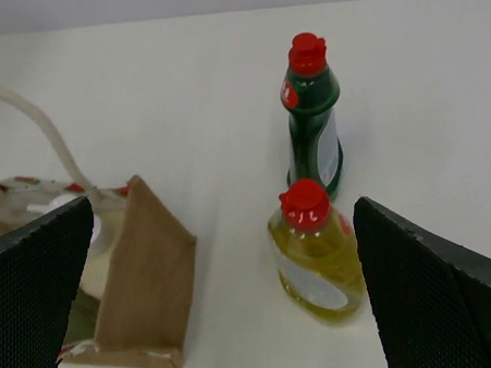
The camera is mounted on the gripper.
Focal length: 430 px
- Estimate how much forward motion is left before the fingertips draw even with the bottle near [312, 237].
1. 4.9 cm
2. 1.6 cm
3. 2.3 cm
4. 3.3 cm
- 1
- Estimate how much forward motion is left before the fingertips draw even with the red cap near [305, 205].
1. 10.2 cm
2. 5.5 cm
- 2
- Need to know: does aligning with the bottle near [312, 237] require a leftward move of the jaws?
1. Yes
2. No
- 2
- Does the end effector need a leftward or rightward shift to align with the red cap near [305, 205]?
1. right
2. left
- 1
